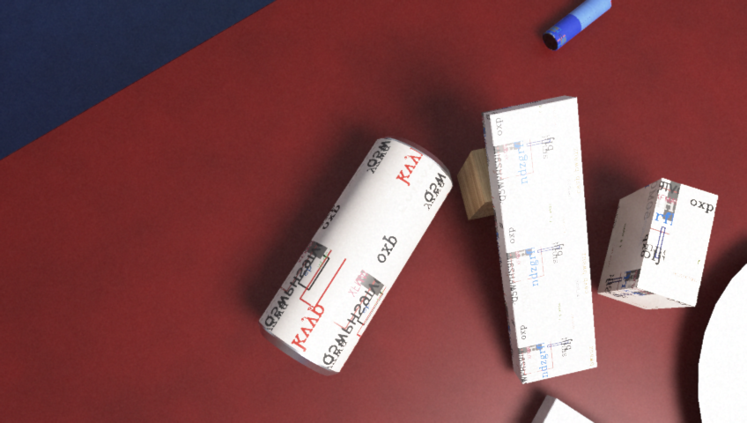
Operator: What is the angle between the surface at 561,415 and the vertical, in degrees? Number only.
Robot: 90
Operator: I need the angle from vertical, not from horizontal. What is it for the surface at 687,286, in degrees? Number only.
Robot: 90
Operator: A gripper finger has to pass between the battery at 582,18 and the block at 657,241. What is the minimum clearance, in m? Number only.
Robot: 0.108
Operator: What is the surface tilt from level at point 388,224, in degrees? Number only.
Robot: 18
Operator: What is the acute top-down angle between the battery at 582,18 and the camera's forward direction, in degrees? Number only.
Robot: 48
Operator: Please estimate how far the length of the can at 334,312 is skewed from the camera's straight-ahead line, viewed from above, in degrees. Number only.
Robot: 29
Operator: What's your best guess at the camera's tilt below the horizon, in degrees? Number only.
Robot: 78
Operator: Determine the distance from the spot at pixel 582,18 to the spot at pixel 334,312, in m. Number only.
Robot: 0.254
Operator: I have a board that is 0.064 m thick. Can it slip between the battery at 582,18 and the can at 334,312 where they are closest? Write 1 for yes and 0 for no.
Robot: 1
